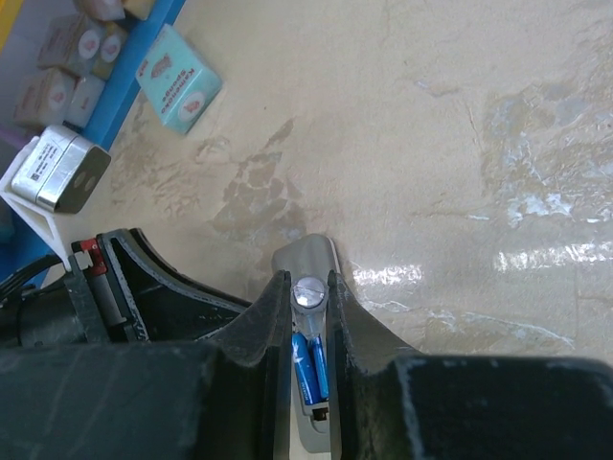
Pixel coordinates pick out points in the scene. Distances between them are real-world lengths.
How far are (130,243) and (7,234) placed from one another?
49.9cm

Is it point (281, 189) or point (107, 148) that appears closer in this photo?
point (281, 189)

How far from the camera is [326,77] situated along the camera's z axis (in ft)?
0.97

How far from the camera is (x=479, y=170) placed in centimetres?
21.7

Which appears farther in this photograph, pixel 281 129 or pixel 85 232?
pixel 281 129

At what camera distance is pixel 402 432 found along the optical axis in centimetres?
3.7

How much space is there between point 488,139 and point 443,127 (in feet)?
0.10

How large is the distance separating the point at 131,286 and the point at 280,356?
0.16 m

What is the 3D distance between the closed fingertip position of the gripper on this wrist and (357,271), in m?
0.10

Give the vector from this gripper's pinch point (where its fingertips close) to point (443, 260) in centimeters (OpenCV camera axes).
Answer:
(7.7, -0.4, 6.9)

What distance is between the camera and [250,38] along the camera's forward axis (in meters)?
0.36

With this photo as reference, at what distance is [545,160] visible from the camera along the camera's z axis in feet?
0.65

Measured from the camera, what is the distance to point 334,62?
11.62 inches

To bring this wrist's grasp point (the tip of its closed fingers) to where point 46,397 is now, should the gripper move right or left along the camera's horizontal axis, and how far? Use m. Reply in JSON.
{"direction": "left", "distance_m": 0.021}

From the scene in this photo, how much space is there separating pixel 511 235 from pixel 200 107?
30.5 cm

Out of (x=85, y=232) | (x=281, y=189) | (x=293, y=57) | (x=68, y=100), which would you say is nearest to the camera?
(x=85, y=232)

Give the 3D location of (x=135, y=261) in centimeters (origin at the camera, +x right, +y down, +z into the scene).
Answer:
(-9.8, 1.4, 20.6)

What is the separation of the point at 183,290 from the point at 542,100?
22.8cm

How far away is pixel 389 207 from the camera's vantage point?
244 millimetres

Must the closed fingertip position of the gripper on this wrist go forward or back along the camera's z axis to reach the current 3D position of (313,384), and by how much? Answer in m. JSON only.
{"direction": "forward", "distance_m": 0.075}

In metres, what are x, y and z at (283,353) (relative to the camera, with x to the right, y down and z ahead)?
(-0.007, 0.026, 0.084)

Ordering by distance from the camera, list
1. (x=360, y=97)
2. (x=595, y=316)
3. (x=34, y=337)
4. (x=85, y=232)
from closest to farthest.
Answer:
(x=595, y=316), (x=34, y=337), (x=85, y=232), (x=360, y=97)

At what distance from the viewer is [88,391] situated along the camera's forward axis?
0.104 ft

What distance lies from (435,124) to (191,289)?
18.2cm

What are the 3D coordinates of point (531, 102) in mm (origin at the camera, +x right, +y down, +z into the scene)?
(122, -75, 209)

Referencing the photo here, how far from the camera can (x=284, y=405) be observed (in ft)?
0.30

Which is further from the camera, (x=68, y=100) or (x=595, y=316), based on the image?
(x=68, y=100)
